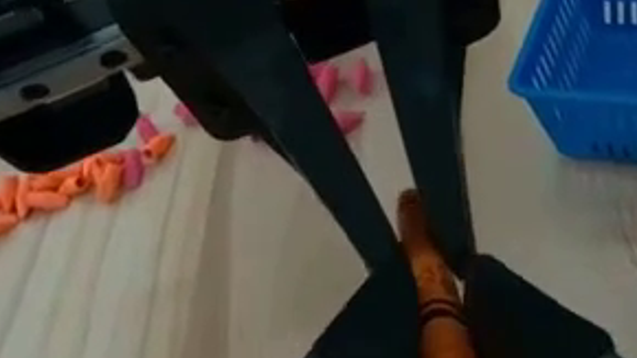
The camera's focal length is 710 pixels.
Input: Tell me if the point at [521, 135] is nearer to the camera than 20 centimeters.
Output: no
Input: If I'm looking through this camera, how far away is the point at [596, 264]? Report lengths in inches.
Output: about 11.9 inches
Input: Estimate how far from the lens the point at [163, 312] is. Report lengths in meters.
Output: about 0.380 meters
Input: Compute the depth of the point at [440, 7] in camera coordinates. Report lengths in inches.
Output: about 5.2 inches
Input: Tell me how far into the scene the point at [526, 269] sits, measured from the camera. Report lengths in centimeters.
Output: about 31.4 centimeters
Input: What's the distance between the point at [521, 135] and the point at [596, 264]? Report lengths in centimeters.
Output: about 8.6 centimeters
